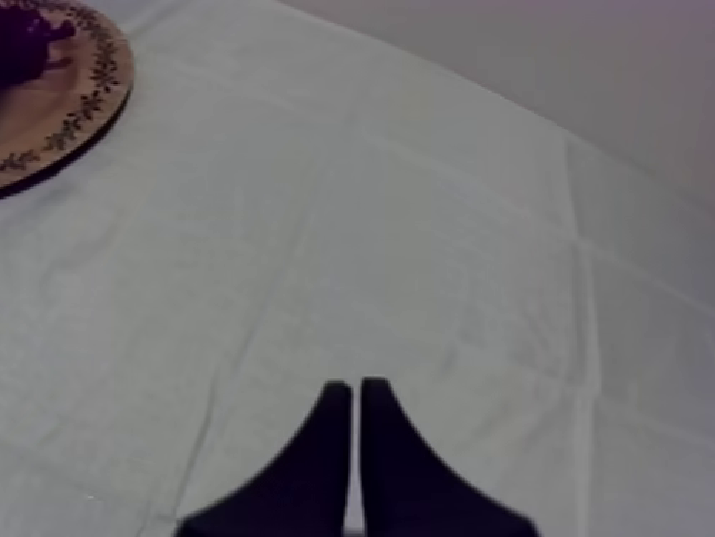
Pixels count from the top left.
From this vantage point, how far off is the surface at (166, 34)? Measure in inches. 19.8 in
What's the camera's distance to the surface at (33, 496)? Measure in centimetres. 21.7 cm
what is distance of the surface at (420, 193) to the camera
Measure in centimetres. 44.0 cm
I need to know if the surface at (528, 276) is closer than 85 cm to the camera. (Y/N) Y
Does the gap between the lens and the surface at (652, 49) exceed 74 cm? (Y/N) N
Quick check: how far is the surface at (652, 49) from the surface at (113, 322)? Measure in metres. 0.575 m
